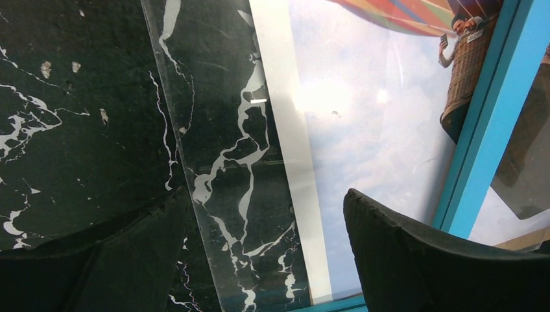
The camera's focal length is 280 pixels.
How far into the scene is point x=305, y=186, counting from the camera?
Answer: It's 17.4 cm away.
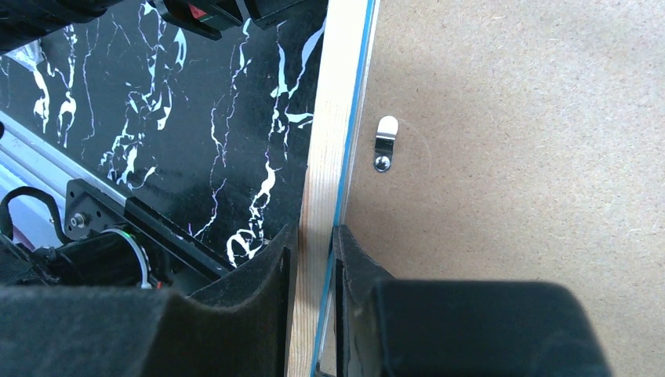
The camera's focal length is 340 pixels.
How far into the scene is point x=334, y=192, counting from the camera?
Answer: It's 14.4 cm away.
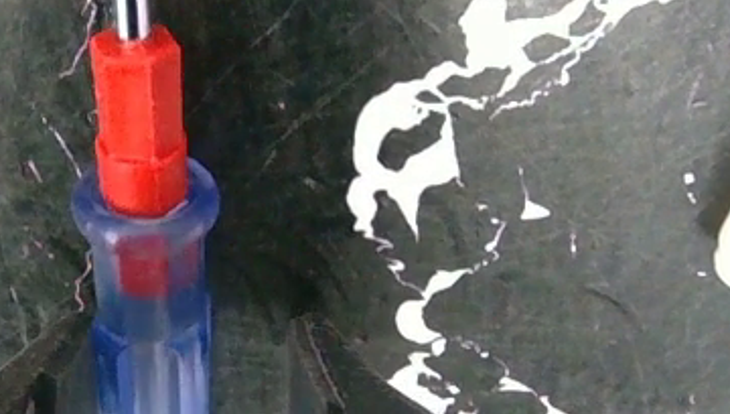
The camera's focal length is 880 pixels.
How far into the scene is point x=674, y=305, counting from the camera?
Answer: It's 15.1 cm away.
